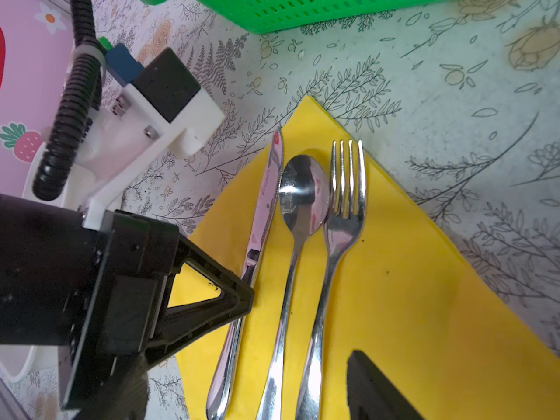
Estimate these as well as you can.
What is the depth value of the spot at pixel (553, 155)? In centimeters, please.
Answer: 13.2 centimeters
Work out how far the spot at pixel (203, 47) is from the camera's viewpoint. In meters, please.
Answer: 0.290 meters
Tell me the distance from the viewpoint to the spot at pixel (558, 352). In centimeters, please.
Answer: 12.1 centimeters
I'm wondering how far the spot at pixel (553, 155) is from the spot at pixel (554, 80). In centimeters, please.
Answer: 3.1 centimeters
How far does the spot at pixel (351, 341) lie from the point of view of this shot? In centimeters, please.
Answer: 15.7 centimeters
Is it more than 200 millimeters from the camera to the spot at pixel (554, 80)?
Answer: No
